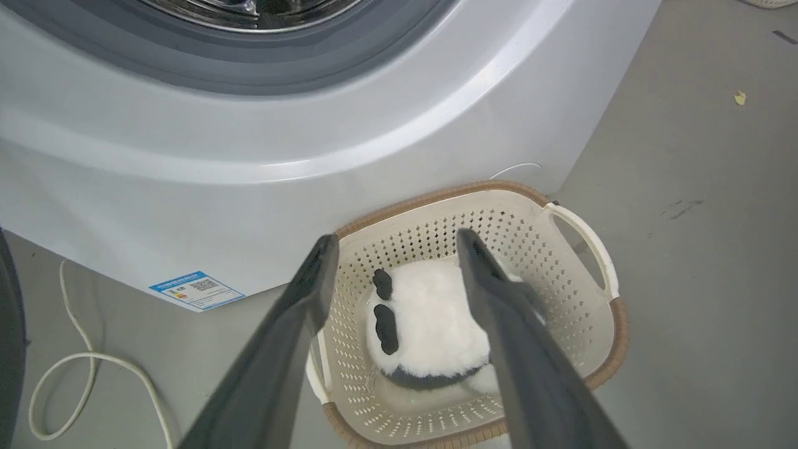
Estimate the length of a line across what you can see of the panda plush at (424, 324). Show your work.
Actual size ~ 13.9 cm
Edges: (411, 262), (437, 387)
Size in the image = sqrt((437 - 411)**2 + (387 - 262)**2) = 128 px
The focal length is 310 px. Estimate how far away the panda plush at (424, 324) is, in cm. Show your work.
Depth = focal length * actual size / size in the image = 310 * 13.9 / 128 = 33.7 cm
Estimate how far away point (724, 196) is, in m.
0.488
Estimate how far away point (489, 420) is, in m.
0.252
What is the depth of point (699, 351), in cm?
37.9
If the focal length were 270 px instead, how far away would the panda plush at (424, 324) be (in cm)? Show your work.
Depth = focal length * actual size / size in the image = 270 * 13.9 / 128 = 29.3 cm
